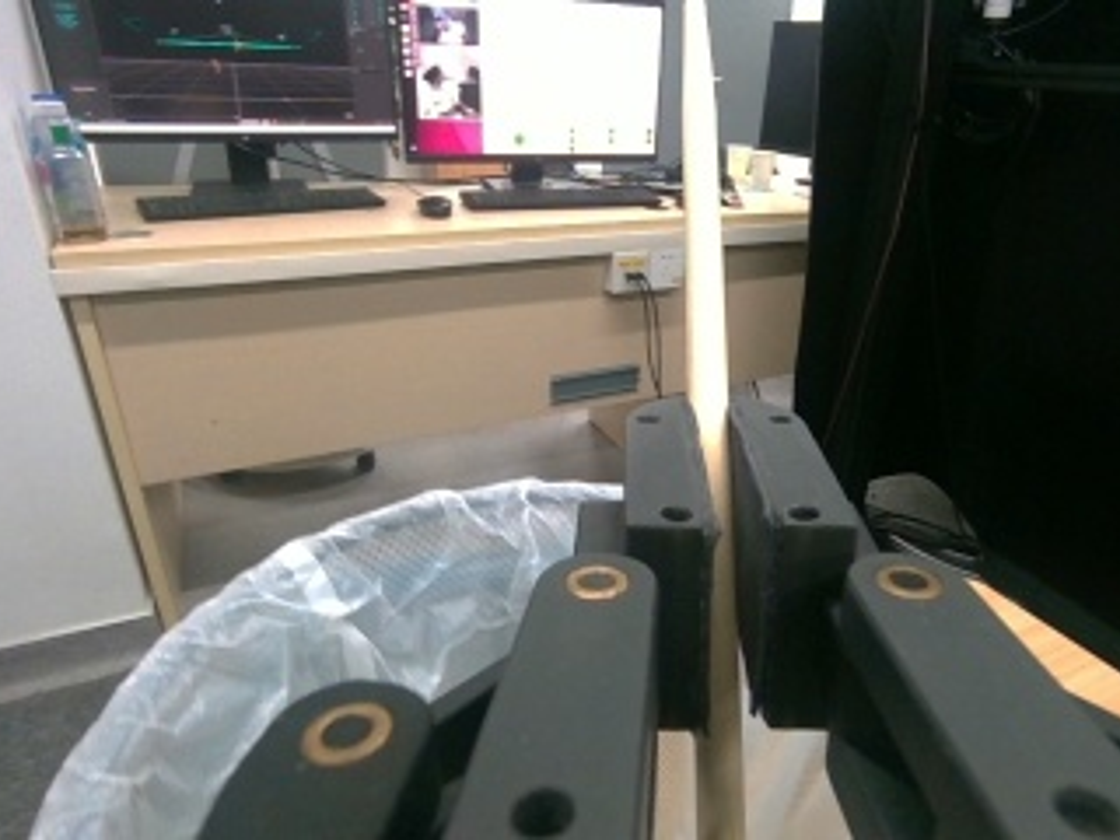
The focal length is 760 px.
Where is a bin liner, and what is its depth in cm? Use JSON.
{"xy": [386, 600], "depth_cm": 28.7}
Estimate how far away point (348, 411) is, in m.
1.45
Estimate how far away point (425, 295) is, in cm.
142.7
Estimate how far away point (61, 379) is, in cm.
118.9
